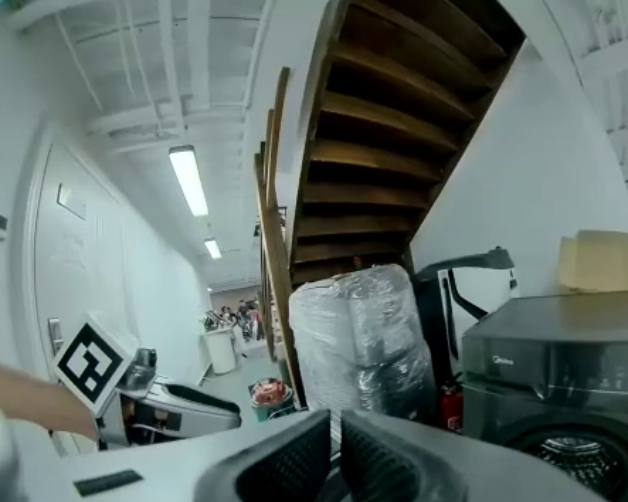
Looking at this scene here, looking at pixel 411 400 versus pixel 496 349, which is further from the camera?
pixel 411 400

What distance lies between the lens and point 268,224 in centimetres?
178.1

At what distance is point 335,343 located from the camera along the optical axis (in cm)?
86.2

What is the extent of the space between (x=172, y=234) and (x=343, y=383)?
11.371 feet

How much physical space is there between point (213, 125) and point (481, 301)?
2.337 m

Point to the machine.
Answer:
[594,359]

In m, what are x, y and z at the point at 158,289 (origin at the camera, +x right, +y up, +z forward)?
(-1.840, -0.372, 2.252)

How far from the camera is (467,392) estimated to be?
0.368 m

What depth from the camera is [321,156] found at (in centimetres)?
123.3

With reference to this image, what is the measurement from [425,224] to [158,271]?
3.016 metres

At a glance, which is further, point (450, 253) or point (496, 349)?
point (450, 253)

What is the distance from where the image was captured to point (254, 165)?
193.1 centimetres

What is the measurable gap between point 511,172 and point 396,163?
2.637ft

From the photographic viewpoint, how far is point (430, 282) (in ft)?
4.207

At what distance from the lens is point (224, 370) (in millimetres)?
3157

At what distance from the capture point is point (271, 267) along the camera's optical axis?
1.706 metres

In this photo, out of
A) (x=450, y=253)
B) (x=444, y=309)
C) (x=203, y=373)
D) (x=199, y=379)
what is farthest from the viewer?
(x=203, y=373)

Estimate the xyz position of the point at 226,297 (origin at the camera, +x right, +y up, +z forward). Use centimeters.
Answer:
(-208.8, -101.9, 485.9)
